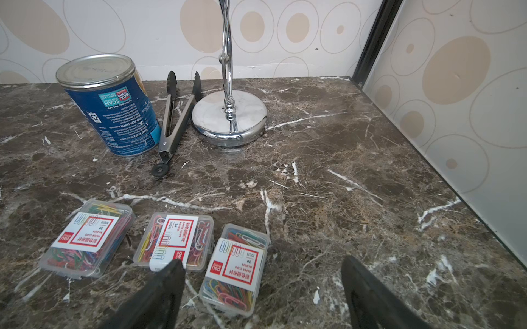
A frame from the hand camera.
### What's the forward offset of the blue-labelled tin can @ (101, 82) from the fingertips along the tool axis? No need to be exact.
Estimated 7 inches.

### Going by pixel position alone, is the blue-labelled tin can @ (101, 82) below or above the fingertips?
The blue-labelled tin can @ (101, 82) appears above the fingertips in the image.

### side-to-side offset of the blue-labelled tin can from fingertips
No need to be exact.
Around 8 inches to the left.

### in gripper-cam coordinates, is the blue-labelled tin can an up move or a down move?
Up from the camera's view.

